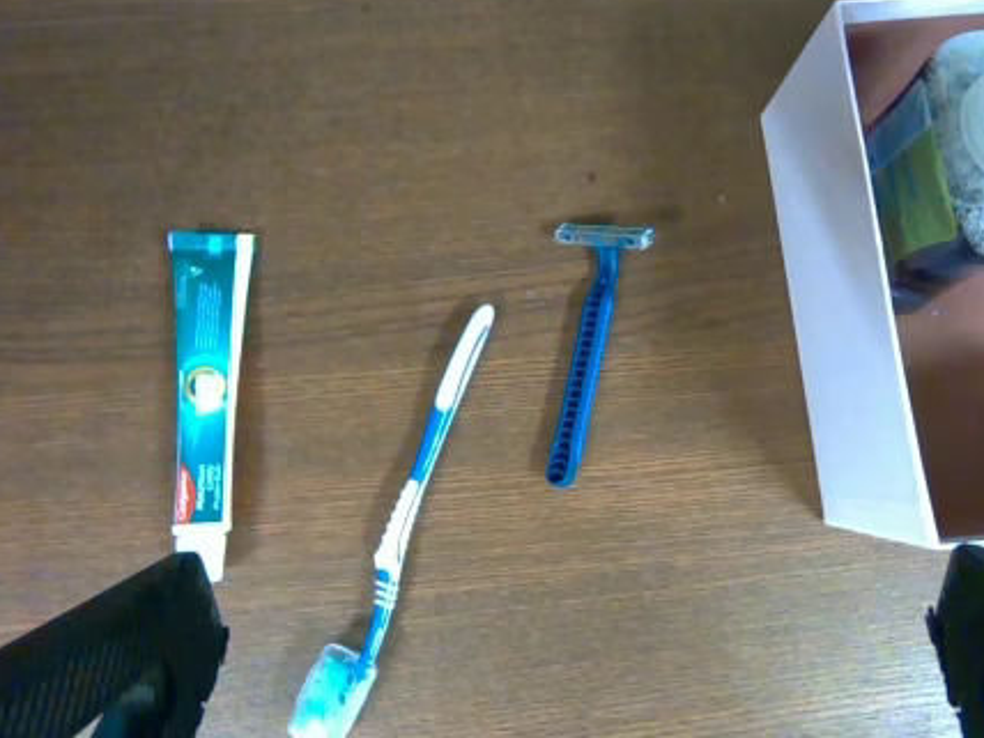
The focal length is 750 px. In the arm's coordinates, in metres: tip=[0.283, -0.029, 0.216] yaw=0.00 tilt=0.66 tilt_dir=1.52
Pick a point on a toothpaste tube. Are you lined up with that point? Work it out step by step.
Toothpaste tube: at (210, 254)
Going straight down, the gripper lands at: (561, 512)
Gap right in the picture ≈ -0.152 m
Gap up in the picture ≈ 0.106 m
Picture right, in the arm's axes = (cos(yaw), sin(yaw)) = (cos(0.00), sin(0.00)) = (1.000, 0.000)
Picture up, in the arm's axes = (-sin(yaw), cos(yaw)) = (0.000, 1.000)
Move = gap right × picture right + gap up × picture up = -0.152 × (1.000, 0.000) + 0.106 × (0.000, 1.000) = (-0.152, 0.106) m
Target = tip + move = (0.283, -0.029) + (-0.152, 0.106) = (0.131, 0.077) m
Length of the move = √((-0.152)² + 0.106²) = 0.185 m
Lined up (within 0.02 m)? 0.185 ≥ 0.02, so no
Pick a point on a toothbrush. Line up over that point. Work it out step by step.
Toothbrush: at (343, 672)
Going straight down, the gripper lands at: (561, 512)
Gap right in the picture ≈ -0.084 m
Gap up in the picture ≈ -0.062 m
Picture right, in the arm's axes = (cos(yaw), sin(yaw)) = (cos(0.00), sin(0.00)) = (1.000, 0.000)
Picture up, in the arm's axes = (-sin(yaw), cos(yaw)) = (0.000, 1.000)
Move = gap right × picture right + gap up × picture up = -0.084 × (1.000, 0.000) + (-0.062) × (0.000, 1.000) = (-0.084, -0.062) m
Target = tip + move = (0.283, -0.029) + (-0.084, -0.062) = (0.199, -0.091) m
Length of the move = √((-0.084)² + (-0.062)²) = 0.104 m
Already lined up (within 0.02 m)? 0.104 ≥ 0.02, so no
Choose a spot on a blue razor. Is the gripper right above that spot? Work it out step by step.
Blue razor: at (610, 240)
Going straight down, the gripper lands at: (561, 512)
Gap right in the picture ≈ 0.020 m
Gap up in the picture ≈ 0.117 m
Picture right, in the arm's axes = (cos(yaw), sin(yaw)) = (cos(0.00), sin(0.00)) = (1.000, 0.000)
Picture up, in the arm's axes = (-sin(yaw), cos(yaw)) = (0.000, 1.000)
Move = gap right × picture right + gap up × picture up = 0.020 × (1.000, 0.000) + 0.117 × (0.000, 1.000) = (0.020, 0.117) m
Target = tip + move = (0.283, -0.029) + (0.020, 0.117) = (0.303, 0.088) m
Length of the move = √(0.020² + 0.117²) = 0.119 m
Lined up (within 0.02 m)? 0.119 ≥ 0.02, so no
